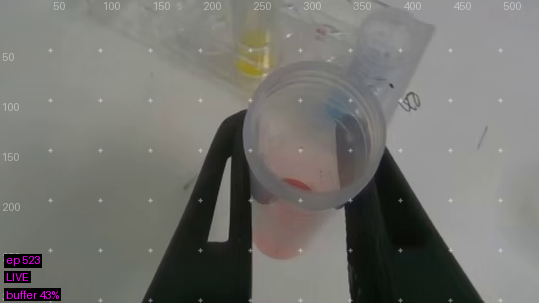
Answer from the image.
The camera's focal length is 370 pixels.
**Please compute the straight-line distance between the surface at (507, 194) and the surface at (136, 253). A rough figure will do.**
roughly 280 mm

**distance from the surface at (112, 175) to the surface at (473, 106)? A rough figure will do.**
roughly 289 mm

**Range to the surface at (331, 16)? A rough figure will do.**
roughly 317 mm

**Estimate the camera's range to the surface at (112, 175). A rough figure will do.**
roughly 275 mm

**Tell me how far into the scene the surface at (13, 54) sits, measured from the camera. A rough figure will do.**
roughly 296 mm

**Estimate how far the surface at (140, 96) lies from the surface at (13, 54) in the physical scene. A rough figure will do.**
roughly 113 mm

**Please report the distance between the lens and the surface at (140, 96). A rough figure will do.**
roughly 292 mm

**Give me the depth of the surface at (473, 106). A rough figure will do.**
roughly 304 mm

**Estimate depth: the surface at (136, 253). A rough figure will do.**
roughly 262 mm

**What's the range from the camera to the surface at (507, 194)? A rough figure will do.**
roughly 287 mm

